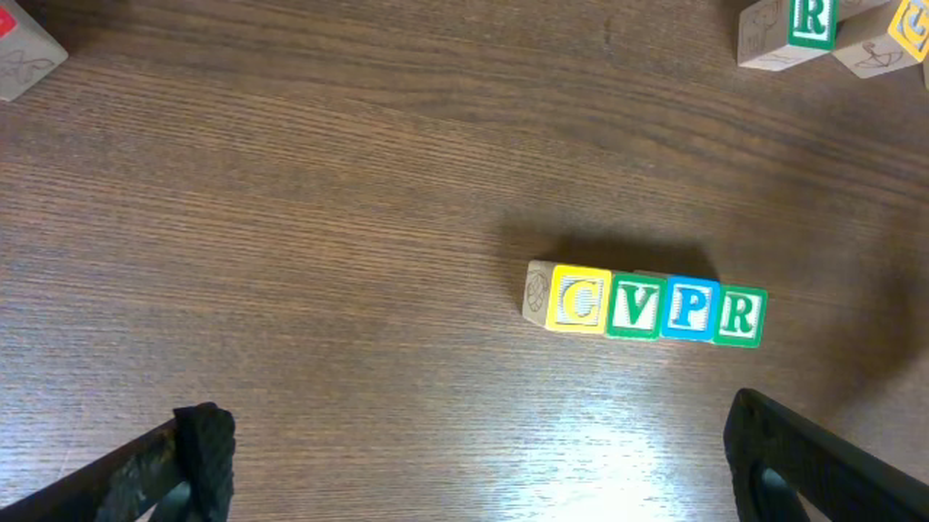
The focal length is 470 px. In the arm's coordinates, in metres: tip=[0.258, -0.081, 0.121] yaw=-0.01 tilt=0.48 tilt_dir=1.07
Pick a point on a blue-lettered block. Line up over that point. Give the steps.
Blue-lettered block: pixel (691, 303)
Spot straight below the gripper: (396, 320)
Gap right in the picture ≈ 0.139 m
Gap up in the picture ≈ 0.010 m
Picture right, in the arm's axes = (cos(yaw), sin(yaw)) = (cos(-0.01), sin(-0.01)) = (1.000, -0.010)
Picture up, in the arm's axes = (-sin(yaw), cos(yaw)) = (0.010, 1.000)
Move = gap right · picture right + gap up · picture up = 0.139 · (1.000, -0.010) + 0.010 · (0.010, 1.000) = (0.139, 0.009) m
New position = tip + move = (0.258, -0.081) + (0.139, 0.009) = (0.397, -0.072) m
Length of the move = √(0.139² + 0.009²) = 0.139 m
Lined up before moving (within 0.02 m)? 0.139 ≥ 0.02, so no
